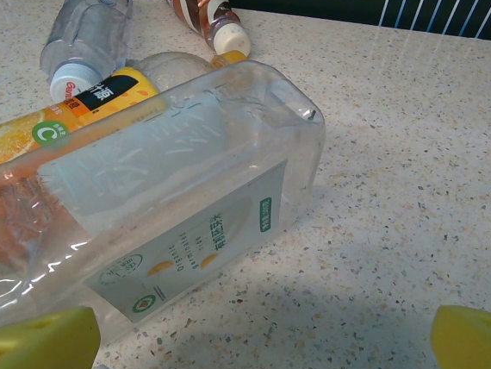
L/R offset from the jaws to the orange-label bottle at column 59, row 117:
4.1 inches to the left
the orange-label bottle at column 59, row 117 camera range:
6.8 inches
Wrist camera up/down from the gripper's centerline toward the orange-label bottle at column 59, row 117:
up
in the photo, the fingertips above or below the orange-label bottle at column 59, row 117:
below
